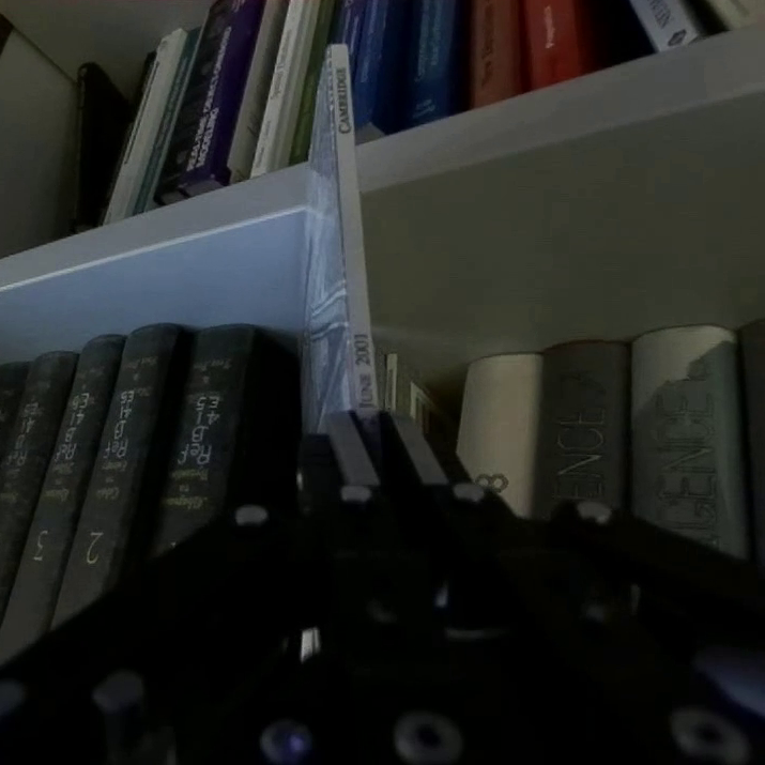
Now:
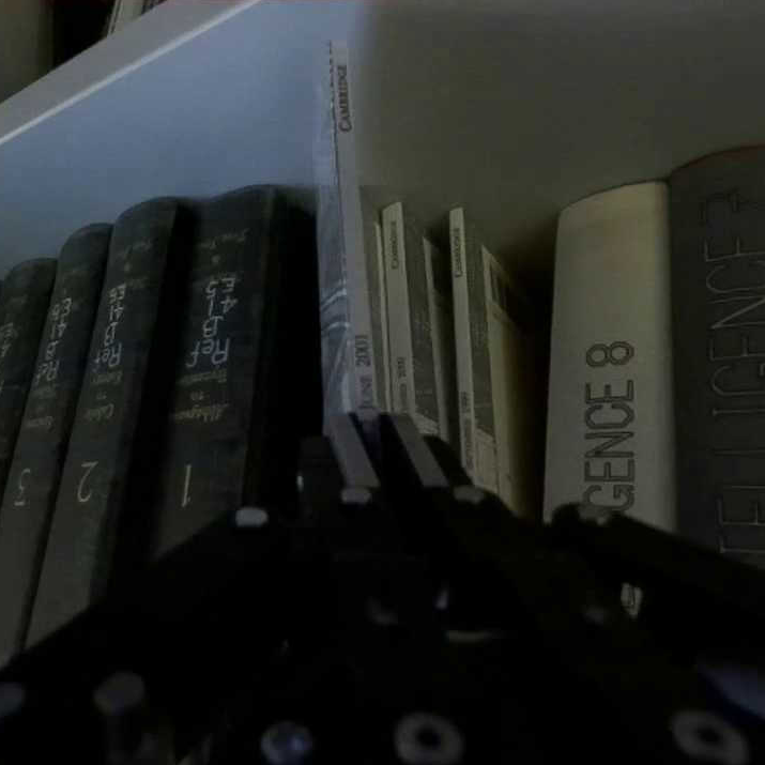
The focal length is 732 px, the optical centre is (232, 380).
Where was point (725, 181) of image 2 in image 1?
[578, 364]
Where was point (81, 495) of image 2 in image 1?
[89, 558]
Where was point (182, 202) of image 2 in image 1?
[183, 329]
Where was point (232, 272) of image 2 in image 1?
[218, 392]
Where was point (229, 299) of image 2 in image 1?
[214, 413]
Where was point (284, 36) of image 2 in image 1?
[263, 246]
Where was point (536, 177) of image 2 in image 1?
[449, 341]
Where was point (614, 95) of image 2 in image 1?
[497, 303]
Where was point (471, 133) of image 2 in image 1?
[399, 311]
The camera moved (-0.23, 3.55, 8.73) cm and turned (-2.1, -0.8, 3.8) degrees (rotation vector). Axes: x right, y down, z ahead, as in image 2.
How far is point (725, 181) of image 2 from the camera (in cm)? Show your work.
Match in image 1: (578, 364)
Lens distortion: small
Corrected for the turn = (578, 364) rotated by (2.1, 0.8, -3.8) degrees = (589, 313)
Disparity in x = 589 - 725 = -136 px
Pixels from centre = 589 - 232 = 357 px
Depth = (focal length × move right - pixels from centre × move ahead) / disparity = (732 × (-0.23) - 357 × 8.73) / (-136) = (-168.36 - 3116.61) / (-136) = -3284.97 / (-136) = 24.2 cm
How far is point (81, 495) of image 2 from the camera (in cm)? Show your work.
Match in image 1: (89, 558)
Lens distortion: small
Corrected for the turn = (89, 558) rotated by (2.1, 0.8, -3.8) degrees = (112, 538)
Disparity in y = 538 - 495 = 43 px
Pixels from centre = 538 - 380 = 158 px
Depth = (focal length × move down - pixels from centre × move ahead) / disparity = (732 × 3.55 - 158 × 8.73) / 43 = (2598.6 - 1379.34) / 43 = 1219.26 / 43 = 28.4 cm
